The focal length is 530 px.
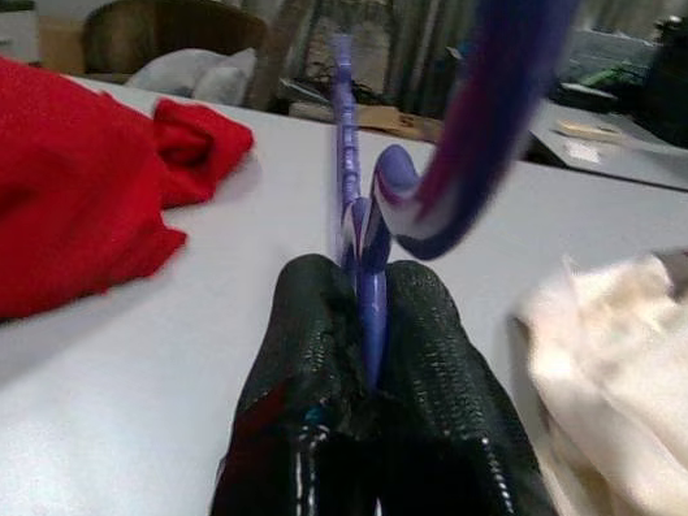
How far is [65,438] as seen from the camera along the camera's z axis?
233mm

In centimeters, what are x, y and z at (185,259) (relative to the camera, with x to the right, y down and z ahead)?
(-11.5, 0.1, 38.0)

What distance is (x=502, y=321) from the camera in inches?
15.43

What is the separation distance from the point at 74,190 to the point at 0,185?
0.135 feet

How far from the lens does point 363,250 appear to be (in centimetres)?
8.4

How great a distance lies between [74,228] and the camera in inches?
11.88

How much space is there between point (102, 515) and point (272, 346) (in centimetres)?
18.4

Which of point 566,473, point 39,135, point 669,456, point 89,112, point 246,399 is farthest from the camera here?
point 89,112

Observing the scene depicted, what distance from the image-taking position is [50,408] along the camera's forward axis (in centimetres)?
24.5

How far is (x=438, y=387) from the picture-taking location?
64 mm

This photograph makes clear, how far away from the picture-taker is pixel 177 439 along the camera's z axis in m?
0.24

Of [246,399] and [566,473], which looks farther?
[566,473]

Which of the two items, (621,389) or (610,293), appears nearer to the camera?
(621,389)

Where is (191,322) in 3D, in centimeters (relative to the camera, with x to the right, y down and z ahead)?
(-9.3, 3.9, 31.9)

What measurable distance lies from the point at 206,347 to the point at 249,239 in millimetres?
138

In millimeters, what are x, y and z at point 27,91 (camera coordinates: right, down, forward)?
(-191, -100, 312)

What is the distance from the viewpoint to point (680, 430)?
0.23m

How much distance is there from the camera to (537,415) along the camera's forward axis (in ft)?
1.01

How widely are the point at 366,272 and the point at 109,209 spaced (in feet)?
0.94

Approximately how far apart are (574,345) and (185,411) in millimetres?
229

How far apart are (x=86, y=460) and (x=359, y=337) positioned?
202 mm

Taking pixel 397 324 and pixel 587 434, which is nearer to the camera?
pixel 397 324

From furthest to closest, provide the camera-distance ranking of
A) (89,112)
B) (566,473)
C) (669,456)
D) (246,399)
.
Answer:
(89,112) > (566,473) > (669,456) > (246,399)
